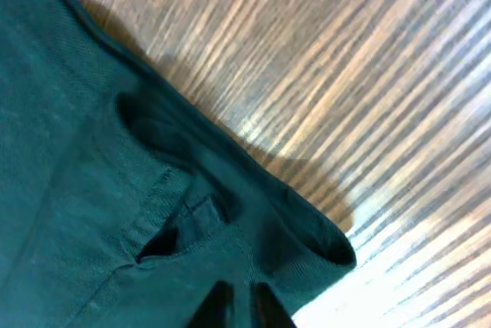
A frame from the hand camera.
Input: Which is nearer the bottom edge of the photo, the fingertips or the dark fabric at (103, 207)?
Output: the fingertips
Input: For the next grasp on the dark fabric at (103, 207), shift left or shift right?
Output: left
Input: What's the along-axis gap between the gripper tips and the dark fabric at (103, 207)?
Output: 0.04 meters
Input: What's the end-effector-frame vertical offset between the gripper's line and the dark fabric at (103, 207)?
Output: 0.01 meters up
